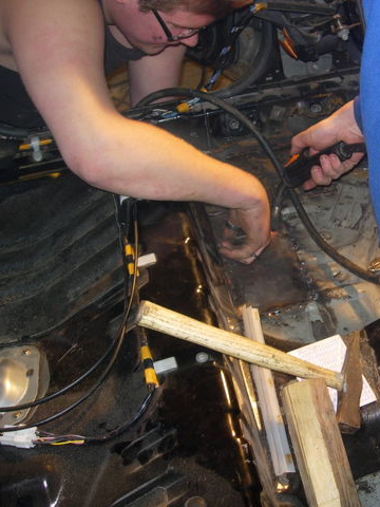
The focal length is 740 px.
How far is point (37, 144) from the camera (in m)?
1.300
